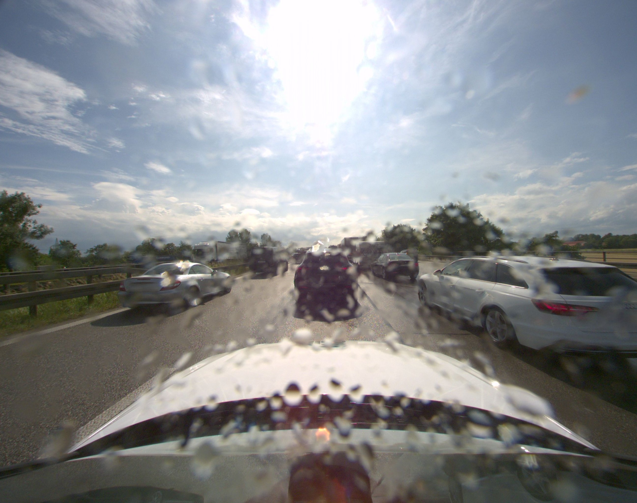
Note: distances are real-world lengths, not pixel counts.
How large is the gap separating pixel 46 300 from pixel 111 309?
1.41 metres

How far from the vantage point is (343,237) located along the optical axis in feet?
141

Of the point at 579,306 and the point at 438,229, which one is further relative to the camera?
the point at 438,229

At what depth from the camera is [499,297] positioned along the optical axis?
12.2 feet

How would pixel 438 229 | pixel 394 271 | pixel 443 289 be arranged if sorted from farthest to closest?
pixel 438 229 > pixel 394 271 > pixel 443 289

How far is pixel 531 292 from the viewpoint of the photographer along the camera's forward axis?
129 inches

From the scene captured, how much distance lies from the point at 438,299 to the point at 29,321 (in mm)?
9319

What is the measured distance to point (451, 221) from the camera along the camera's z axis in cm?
3537

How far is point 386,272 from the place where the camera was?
1229cm

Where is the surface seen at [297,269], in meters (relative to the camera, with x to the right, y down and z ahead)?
(-0.71, 0.54, 6.72)

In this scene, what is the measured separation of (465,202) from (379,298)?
3654 cm

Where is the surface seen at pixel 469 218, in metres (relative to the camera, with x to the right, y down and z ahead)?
(21.51, -4.63, 34.94)

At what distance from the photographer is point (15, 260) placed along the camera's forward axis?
2254cm

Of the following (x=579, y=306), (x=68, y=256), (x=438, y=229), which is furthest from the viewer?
(x=68, y=256)

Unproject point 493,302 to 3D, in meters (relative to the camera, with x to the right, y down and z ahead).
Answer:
(2.72, 0.83, 3.81)

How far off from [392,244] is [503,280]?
6233cm

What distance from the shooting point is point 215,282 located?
26.9 feet

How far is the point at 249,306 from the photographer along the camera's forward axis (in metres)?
6.76

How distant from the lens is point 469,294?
4.43 meters

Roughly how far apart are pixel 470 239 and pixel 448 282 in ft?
114

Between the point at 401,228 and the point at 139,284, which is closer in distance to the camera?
the point at 139,284

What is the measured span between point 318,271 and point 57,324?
6164 millimetres

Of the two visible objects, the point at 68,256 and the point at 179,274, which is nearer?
the point at 179,274
